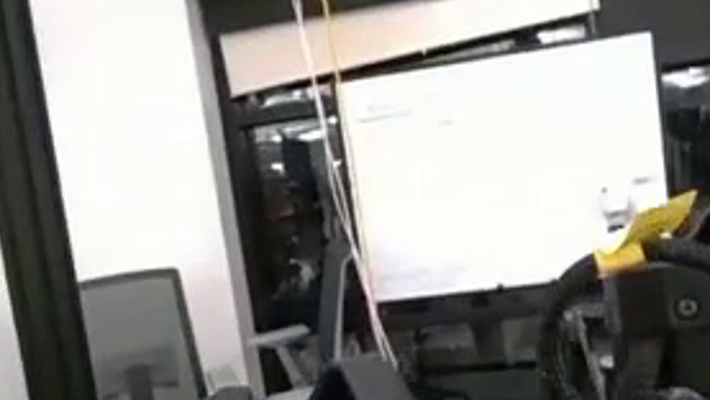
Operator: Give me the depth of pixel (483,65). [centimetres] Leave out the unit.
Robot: 314.1
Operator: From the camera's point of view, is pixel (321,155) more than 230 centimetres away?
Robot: yes
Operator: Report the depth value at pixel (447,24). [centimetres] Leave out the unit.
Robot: 330.6
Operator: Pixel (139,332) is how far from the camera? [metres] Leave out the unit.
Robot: 3.111
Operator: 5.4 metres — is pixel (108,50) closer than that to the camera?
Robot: yes
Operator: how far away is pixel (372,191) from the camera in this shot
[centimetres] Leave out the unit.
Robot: 324.5
